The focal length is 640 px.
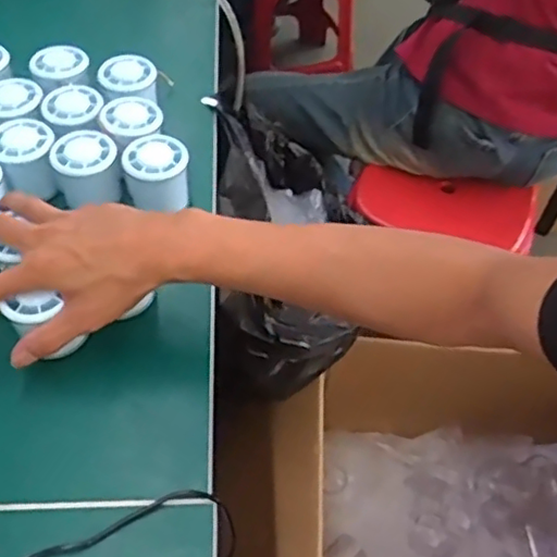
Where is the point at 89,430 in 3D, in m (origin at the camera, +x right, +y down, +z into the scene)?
(-0.144, 0.116, 0.487)

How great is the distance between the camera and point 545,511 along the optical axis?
1.12 meters

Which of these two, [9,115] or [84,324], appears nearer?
[84,324]

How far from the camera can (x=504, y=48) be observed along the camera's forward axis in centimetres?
83.7

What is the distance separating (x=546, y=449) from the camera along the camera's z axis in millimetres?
1173

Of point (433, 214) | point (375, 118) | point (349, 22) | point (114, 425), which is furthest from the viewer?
point (349, 22)

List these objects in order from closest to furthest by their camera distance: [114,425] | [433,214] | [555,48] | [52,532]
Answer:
[52,532] < [114,425] < [555,48] < [433,214]

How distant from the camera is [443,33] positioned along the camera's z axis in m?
0.87

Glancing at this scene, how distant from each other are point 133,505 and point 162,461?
0.04m

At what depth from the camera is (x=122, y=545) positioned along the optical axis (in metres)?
0.42

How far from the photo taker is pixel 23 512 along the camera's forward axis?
1.401 ft

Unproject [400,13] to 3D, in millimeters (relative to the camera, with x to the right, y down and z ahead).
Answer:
(354, -766, 1843)

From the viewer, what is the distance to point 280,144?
0.98 m

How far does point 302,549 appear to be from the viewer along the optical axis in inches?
31.56

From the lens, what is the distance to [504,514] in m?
1.14

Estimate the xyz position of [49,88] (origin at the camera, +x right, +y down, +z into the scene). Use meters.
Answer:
(-0.228, -0.189, 0.631)

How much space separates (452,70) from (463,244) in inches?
18.80

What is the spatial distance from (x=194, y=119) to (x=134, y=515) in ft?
1.40

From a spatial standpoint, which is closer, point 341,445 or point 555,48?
point 555,48

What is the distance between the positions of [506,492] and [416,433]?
0.19 meters

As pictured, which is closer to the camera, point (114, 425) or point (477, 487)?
point (114, 425)

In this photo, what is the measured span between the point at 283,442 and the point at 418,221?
446mm

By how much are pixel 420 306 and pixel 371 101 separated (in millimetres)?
613
